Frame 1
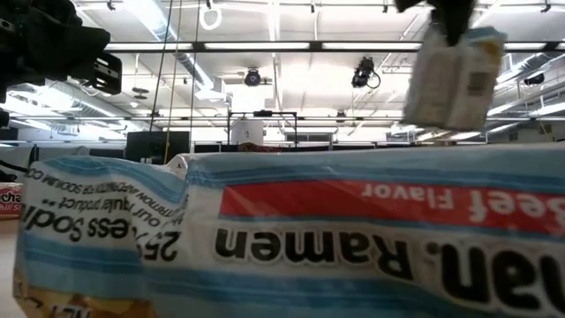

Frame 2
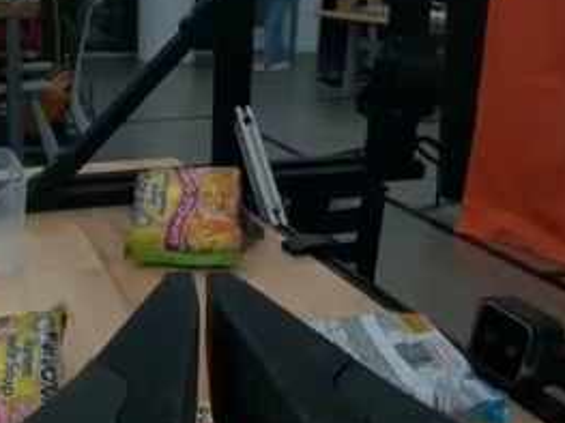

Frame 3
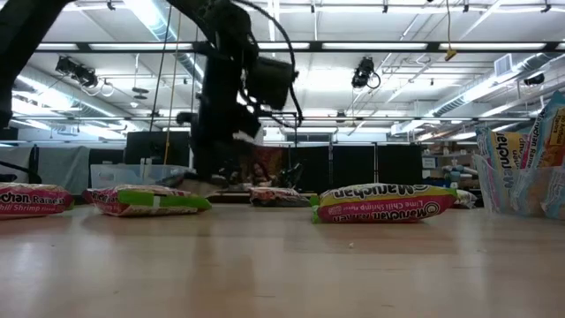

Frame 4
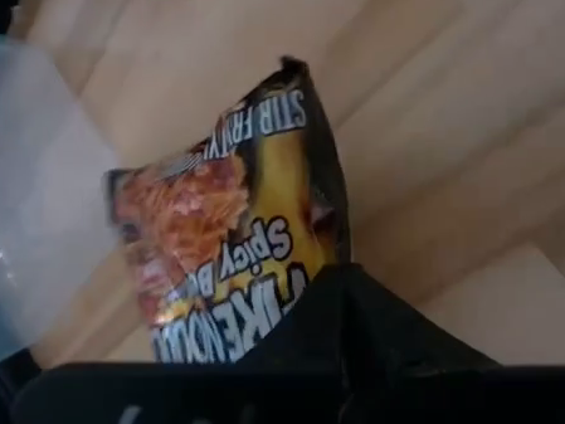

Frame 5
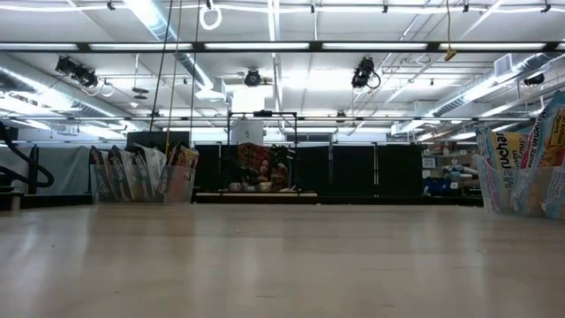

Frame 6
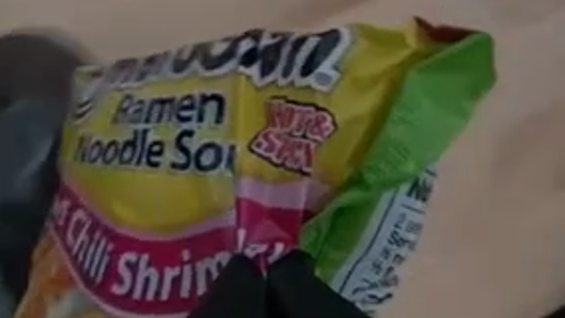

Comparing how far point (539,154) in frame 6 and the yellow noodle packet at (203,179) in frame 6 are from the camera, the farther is point (539,154) in frame 6.
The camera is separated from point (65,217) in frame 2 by 0.727 m.
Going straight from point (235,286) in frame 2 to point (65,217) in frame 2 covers 0.668 m.
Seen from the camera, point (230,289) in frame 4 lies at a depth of 0.115 m.
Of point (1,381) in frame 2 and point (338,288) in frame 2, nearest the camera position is point (1,381) in frame 2.
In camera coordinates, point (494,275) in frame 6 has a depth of 0.378 m.
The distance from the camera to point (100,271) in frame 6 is 0.121 m.
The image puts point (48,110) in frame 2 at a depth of 3.040 m.
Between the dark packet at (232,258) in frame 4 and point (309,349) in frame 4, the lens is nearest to point (309,349) in frame 4.
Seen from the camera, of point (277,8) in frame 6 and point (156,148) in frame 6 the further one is point (277,8) in frame 6.
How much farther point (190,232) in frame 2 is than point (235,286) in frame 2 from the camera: 0.531 m.
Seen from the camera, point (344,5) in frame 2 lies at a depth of 4.578 m.
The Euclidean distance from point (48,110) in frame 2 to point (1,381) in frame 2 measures 2.869 m.
